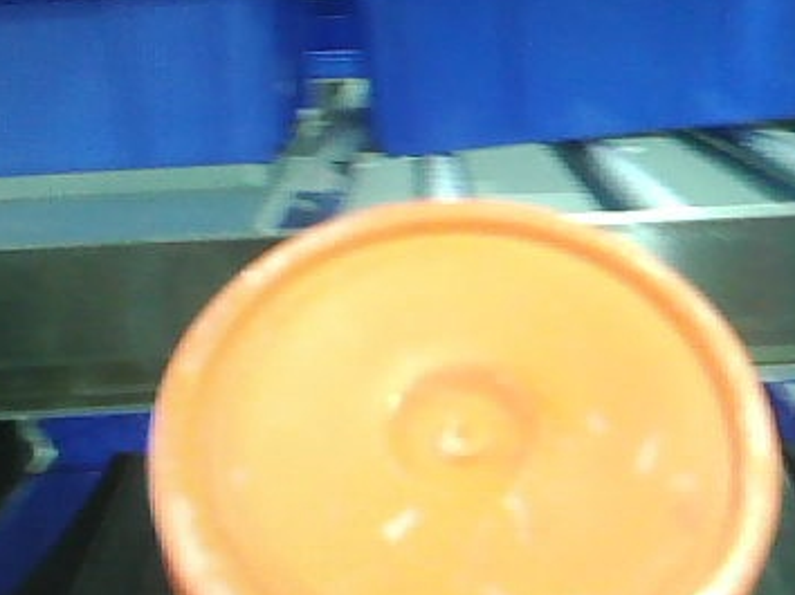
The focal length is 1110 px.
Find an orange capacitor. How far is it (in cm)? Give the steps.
Pixel: (465, 461)
Edge pixels: (151, 499), (780, 499)
Apparent span = 780 − 151 = 629 px
Real span ≈ 4.7 cm
Depth = focal length × real span / apparent span = 1110 × 4.7 / 629 = 8.3 cm
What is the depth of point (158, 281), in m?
0.63
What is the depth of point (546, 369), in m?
0.09
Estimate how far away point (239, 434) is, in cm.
8.7
